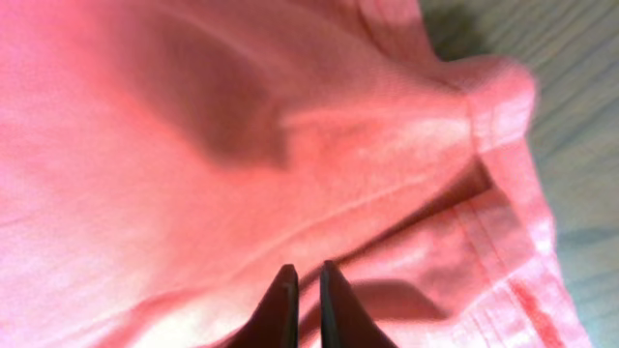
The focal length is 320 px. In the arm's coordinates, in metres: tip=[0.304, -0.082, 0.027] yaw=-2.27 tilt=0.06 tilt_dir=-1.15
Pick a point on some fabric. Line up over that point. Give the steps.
Fabric: pixel (244, 136)
Where the gripper would land: (304, 220)
Gap right in the picture ≈ -0.023 m
Gap up in the picture ≈ 0.037 m
Picture right, in the arm's axes = (cos(yaw), sin(yaw)) = (cos(-2.27), sin(-2.27)) = (-0.644, -0.765)
Picture up, in the arm's axes = (-sin(yaw), cos(yaw)) = (0.765, -0.644)
Move = gap right · picture right + gap up · picture up = -0.023 · (-0.644, -0.765) + 0.037 · (0.765, -0.644) = (0.043, -0.006) m
Target = tip + move = (0.304, -0.082) + (0.043, -0.006) = (0.347, -0.088) m
Length of the move = √(0.043² + (-0.006)²) = 0.043 m
Lined up already (within 0.02 m)? 0.043 ≥ 0.02, so no
